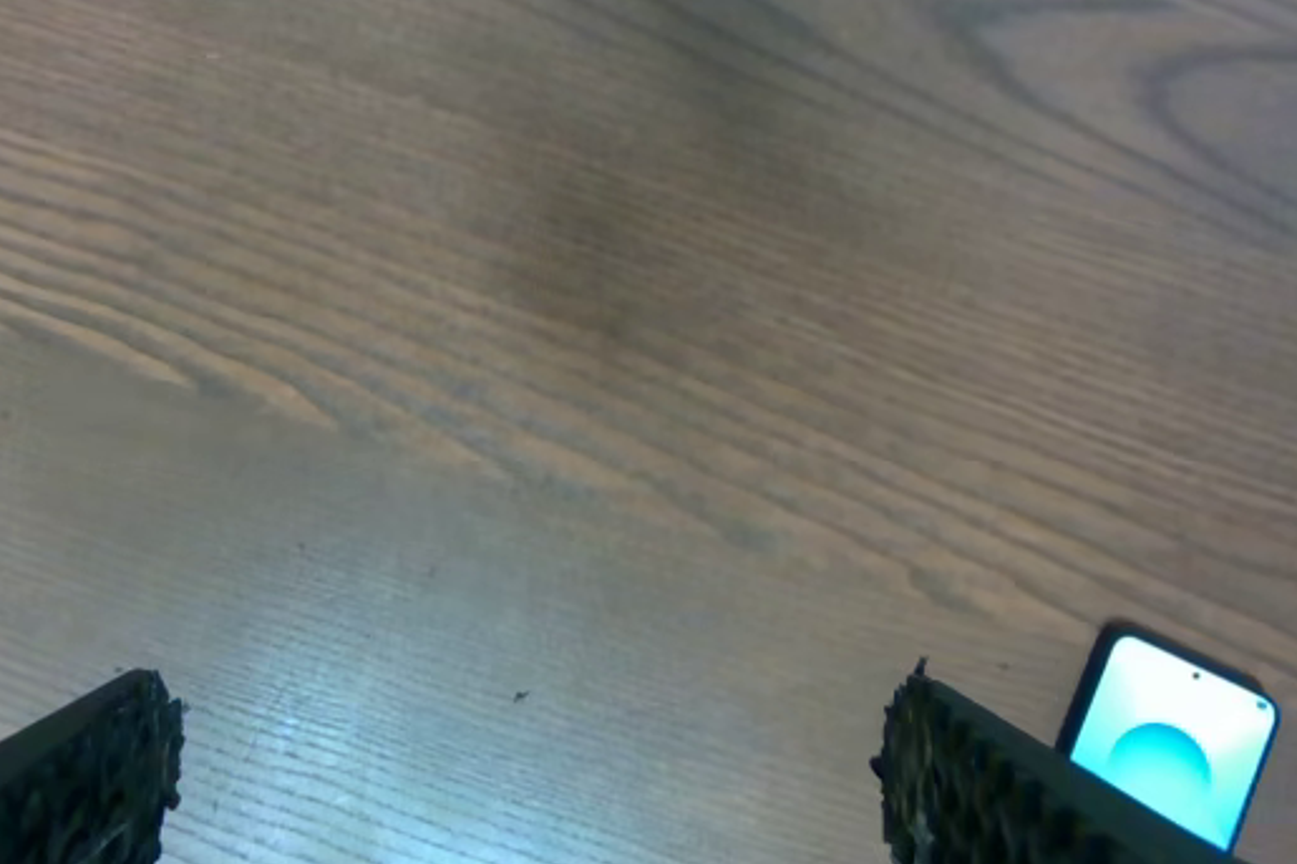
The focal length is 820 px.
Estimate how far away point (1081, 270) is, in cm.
34.7
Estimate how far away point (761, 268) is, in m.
0.340
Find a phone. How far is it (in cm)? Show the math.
Position in the image: (1172, 721)
Edge pixels: (1079, 690), (1259, 774)
Apparent span = sqrt((1259 - 1079)**2 + (774 - 690)**2) = 199 px
Real span ~ 7.7 cm
Distance from the camera = focal length * real span / apparent span = 820 * 7.7 / 199 = 31.7 cm
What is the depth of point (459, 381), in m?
0.331
